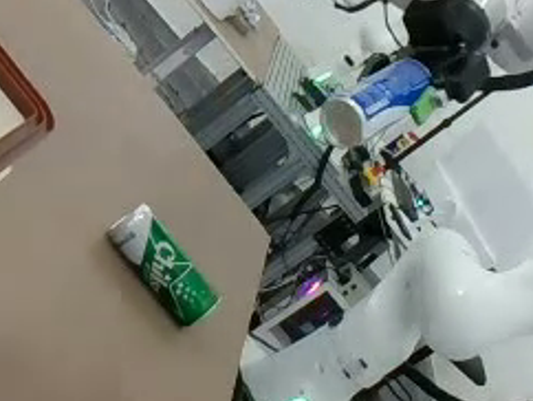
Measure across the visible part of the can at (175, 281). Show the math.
True span: about 13.8 cm
Opposite edges: (124, 216), (204, 318)
Apparent span = sqrt((204 - 124)^2 + (318 - 216)^2) = 130 px
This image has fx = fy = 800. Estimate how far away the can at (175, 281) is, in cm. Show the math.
Depth = focal length * true span / apparent span = 800 * 13.8 / 130 = 84.9 cm
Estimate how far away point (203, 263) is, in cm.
99.0
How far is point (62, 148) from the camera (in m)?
0.842
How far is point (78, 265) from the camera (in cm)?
73.9
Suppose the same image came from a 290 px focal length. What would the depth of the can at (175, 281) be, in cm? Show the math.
Depth = focal length * true span / apparent span = 290 * 13.8 / 130 = 30.8 cm
